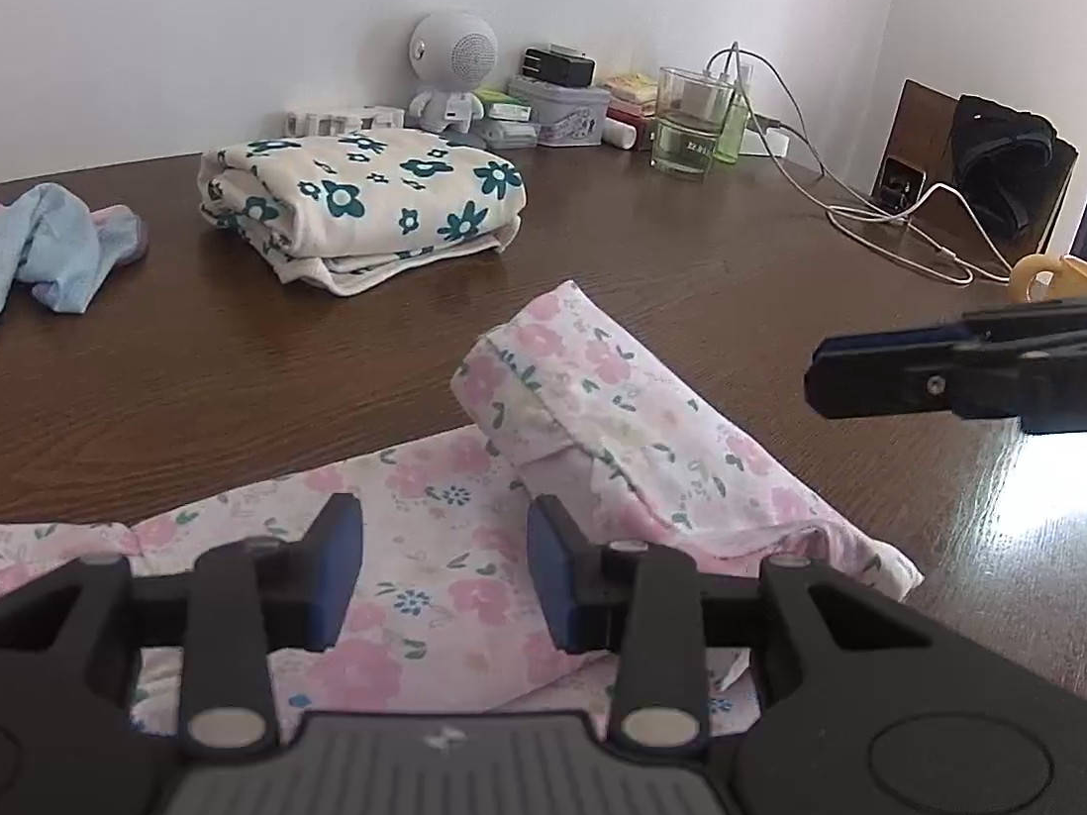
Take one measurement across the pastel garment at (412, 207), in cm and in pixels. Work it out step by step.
Actual size ≈ 19.4 cm
Edge pixels: (216, 225), (525, 197)
Apparent size = √((525 − 216)² + (225 − 197)²) = 310 px
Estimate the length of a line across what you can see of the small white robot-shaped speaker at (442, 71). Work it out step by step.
Actual size ≈ 7.1 cm
Edge pixels: (414, 71), (490, 72)
Apparent size = √((490 − 414)² + (72 − 71)²) = 76 px
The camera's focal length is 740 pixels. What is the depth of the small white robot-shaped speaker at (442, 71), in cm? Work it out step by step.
Distance from the camera = focal length × actual size ÷ apparent size = 740 × 7.1 ÷ 76 = 69.1 cm
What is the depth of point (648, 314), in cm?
42.9
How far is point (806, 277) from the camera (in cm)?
53.7
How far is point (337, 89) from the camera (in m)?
0.661
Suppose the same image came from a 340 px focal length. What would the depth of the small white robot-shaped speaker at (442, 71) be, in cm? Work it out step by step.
Distance from the camera = focal length × actual size ÷ apparent size = 340 × 7.1 ÷ 76 = 31.8 cm
